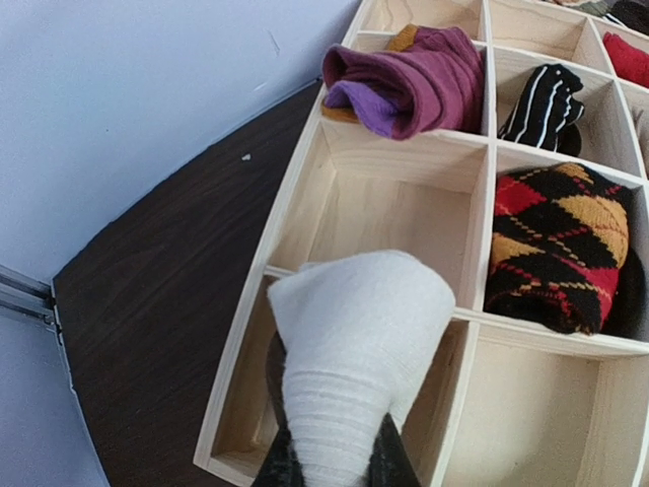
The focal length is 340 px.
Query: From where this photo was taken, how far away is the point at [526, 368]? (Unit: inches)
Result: 5.7 inches
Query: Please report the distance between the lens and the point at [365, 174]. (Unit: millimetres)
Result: 199 millimetres
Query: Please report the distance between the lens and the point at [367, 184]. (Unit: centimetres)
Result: 19.8 centimetres
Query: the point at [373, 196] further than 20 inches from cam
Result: nope
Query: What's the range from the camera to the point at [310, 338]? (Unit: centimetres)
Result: 8.9 centimetres
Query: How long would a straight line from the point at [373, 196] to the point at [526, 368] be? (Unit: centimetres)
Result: 12.6 centimetres
